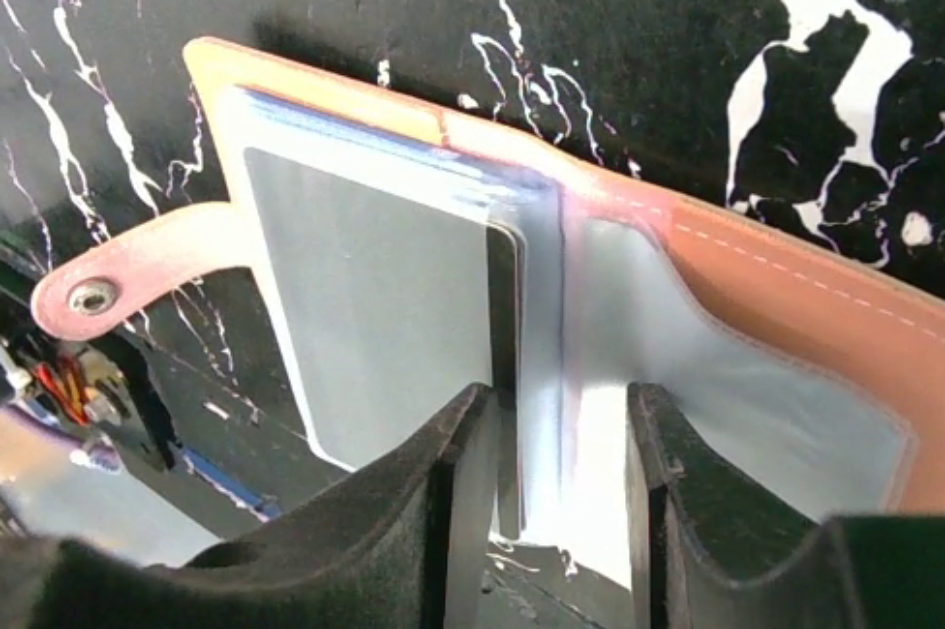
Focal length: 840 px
Q: Forward gap along the gripper's pointing direction between gripper tips and the wallet at [463, 260], in mm? A rough figure will do. Don't use digits.
A: Fourteen millimetres
Q: left or right for the wallet at [463, 260]
A: Left
